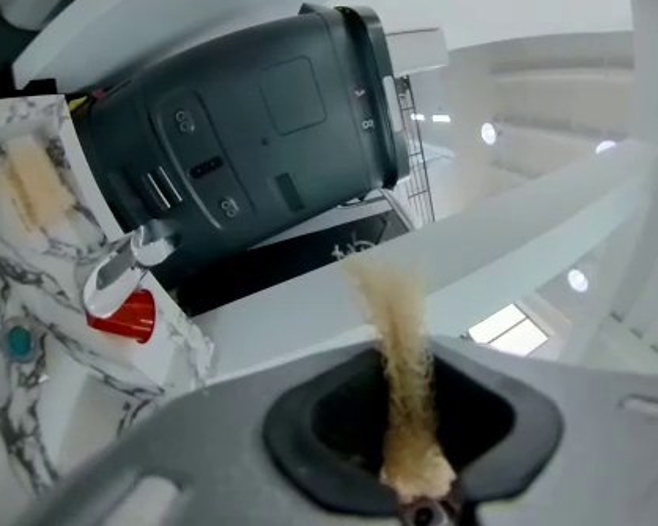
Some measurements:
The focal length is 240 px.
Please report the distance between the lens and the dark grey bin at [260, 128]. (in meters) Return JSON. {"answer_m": 0.526}
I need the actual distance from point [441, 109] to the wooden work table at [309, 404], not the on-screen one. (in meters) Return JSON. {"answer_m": null}
